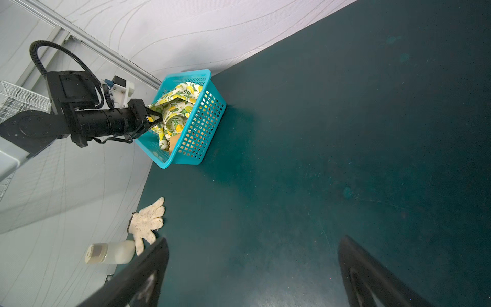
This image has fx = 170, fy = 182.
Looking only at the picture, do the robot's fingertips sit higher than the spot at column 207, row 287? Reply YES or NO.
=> YES
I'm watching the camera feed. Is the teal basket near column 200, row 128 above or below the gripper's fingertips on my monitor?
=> above
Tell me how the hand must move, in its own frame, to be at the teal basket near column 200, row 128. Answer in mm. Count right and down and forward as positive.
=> [-135, 75, 375]
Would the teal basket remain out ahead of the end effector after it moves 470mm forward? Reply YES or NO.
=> NO
